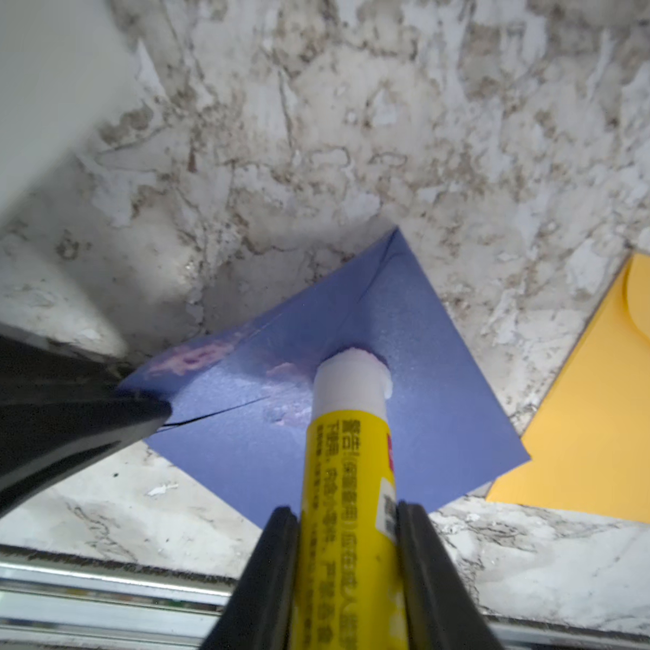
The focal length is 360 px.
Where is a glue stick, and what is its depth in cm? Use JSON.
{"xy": [348, 592], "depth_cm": 6.1}
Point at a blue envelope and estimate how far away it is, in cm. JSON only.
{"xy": [233, 380], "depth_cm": 12.0}
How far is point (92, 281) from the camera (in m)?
0.106
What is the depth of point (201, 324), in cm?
11.5
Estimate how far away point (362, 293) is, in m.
0.109
